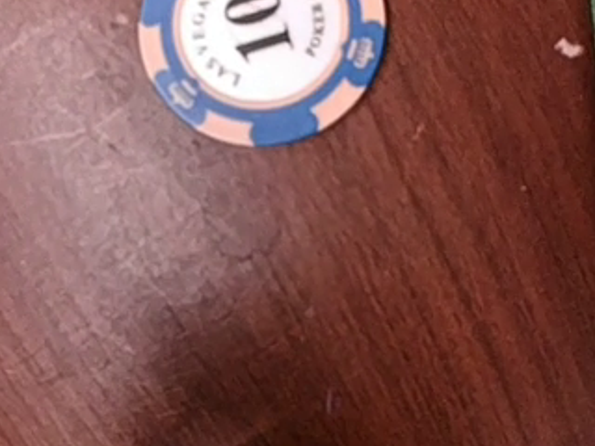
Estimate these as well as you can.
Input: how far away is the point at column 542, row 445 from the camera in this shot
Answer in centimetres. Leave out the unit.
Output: 10.8
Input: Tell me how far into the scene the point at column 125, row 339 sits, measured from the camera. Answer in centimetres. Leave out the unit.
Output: 10.8
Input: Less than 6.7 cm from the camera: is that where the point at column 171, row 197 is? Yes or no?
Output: no
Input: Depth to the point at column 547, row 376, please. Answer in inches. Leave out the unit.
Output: 4.2
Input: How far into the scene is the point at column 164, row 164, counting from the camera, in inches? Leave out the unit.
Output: 4.1
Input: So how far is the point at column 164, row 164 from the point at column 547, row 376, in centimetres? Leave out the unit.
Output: 7.7
